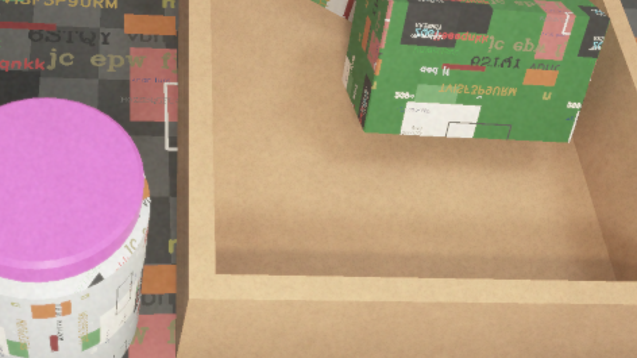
Give the depth of point (236, 158) relative to the camera.
Answer:
49.7 cm
As seen in the photo, which lies farther from the camera: the jar seen at (45, 241) or point (580, 299)?
Answer:
point (580, 299)
Of point (4, 162) and point (211, 292), which has the smaller depth?
Answer:
point (4, 162)
Compared to point (200, 76), how much farther from the lens is point (535, 200)?
Answer:
9.4 cm
what depth is point (535, 62) at
Answer:
48.4 cm
